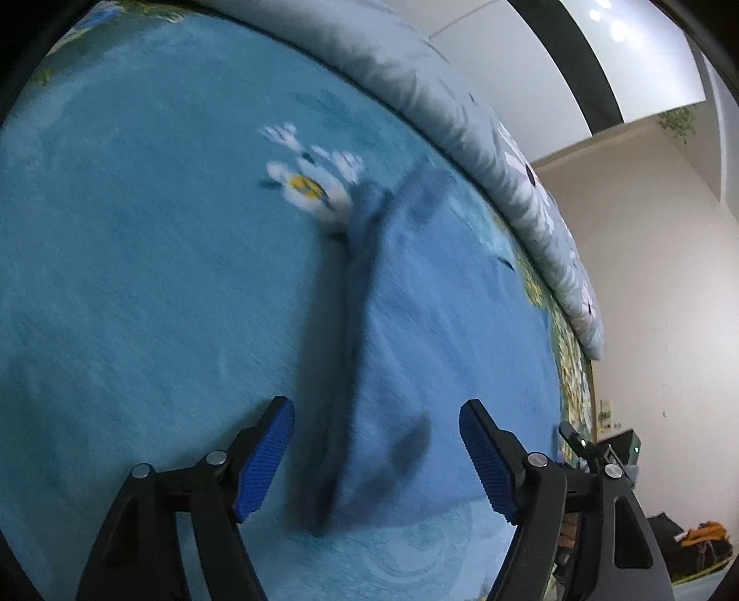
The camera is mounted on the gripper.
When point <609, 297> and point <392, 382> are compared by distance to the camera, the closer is point <392, 382>.
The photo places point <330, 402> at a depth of 136 mm.
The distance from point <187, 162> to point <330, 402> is 147 mm.
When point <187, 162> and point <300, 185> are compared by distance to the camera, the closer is point <187, 162>.
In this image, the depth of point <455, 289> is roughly 192 mm.
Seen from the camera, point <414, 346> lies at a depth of 147 mm.
